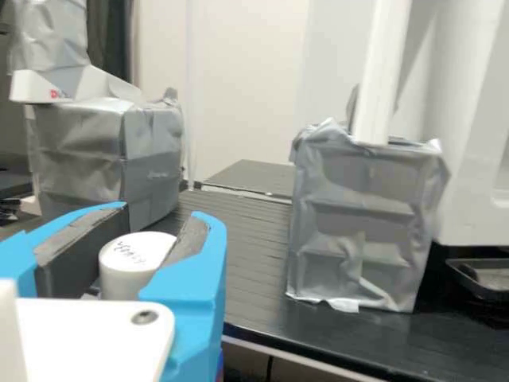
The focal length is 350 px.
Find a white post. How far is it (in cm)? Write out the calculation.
Pixel: (378, 85)
Endpoints: (364, 67), (398, 73)
Apparent span = sqrt((398 - 364)^2 + (73 - 67)^2) = 35 px
Real span: about 2.0 cm
Distance from the camera = focal length * real span / apparent span = 350 * 2.0 / 35 = 20.0 cm
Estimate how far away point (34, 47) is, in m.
0.271
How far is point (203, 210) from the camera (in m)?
0.400
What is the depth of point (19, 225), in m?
0.373
